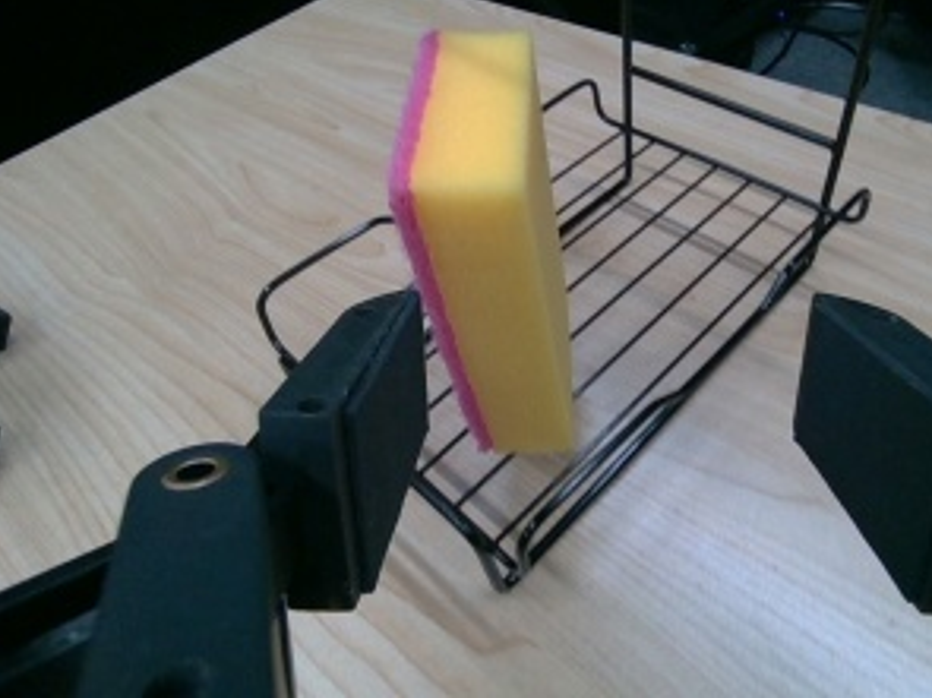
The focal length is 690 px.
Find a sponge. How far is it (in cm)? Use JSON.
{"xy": [472, 203], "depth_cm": 14.1}
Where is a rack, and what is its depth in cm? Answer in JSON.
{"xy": [690, 238], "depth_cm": 33.1}
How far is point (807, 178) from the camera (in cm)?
35.0
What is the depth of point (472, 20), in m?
0.510
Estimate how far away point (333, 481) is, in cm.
7.1
